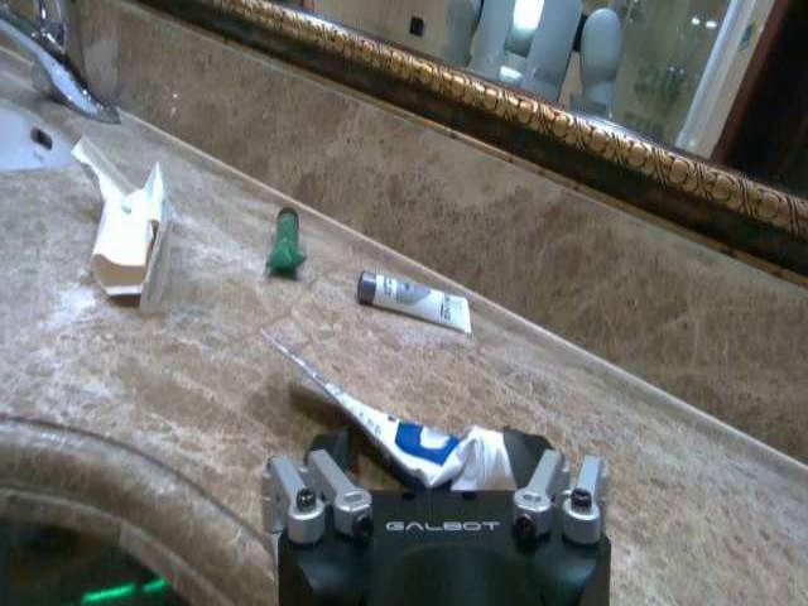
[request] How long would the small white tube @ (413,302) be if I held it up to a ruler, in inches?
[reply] 4.6 inches
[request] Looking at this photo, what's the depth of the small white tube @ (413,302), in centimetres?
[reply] 38.9 centimetres
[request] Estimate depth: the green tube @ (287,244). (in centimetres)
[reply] 37.8 centimetres
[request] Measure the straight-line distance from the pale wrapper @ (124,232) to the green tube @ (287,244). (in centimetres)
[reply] 12.5 centimetres
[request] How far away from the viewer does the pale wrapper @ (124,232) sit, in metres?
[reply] 0.301 metres
